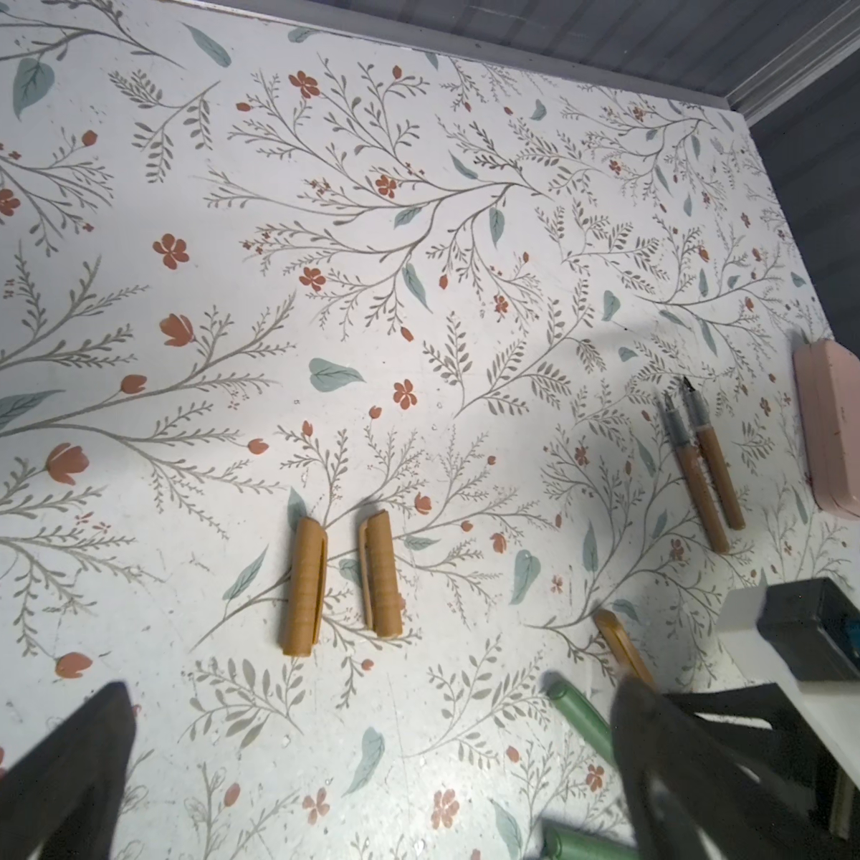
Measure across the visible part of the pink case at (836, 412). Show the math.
True size: about 16.6 cm
Opposite edges: (826, 340), (853, 518)
Size in pixels = sqrt((853 - 826)^2 + (518 - 340)^2) = 180 px
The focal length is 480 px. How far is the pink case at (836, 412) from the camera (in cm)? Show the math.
Depth = focal length * true size / size in pixels = 480 * 16.6 / 180 = 44.3 cm
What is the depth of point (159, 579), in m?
0.204
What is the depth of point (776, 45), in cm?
55.8
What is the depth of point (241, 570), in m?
0.220
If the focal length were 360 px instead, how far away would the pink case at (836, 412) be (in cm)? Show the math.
Depth = focal length * true size / size in pixels = 360 * 16.6 / 180 = 33.2 cm
